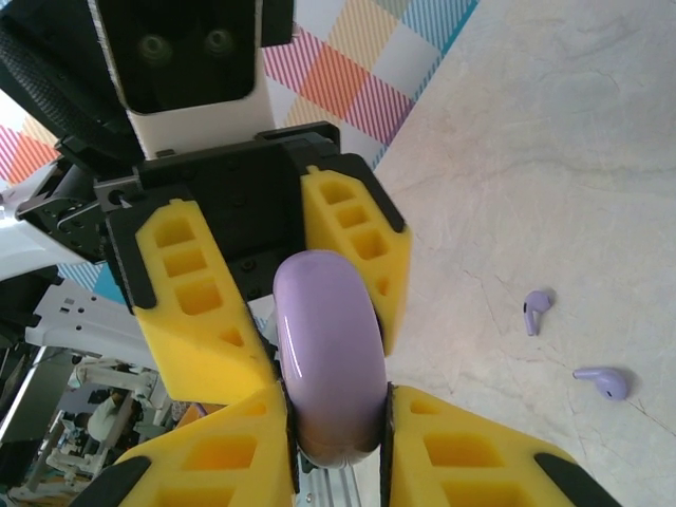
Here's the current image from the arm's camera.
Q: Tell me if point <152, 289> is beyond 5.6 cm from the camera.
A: yes
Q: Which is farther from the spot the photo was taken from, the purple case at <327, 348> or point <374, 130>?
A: point <374, 130>
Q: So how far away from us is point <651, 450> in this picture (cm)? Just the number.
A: 22
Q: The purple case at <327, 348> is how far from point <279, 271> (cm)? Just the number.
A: 2
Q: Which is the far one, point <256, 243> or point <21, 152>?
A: point <21, 152>
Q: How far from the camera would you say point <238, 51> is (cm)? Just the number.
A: 12
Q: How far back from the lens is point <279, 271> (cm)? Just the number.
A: 9
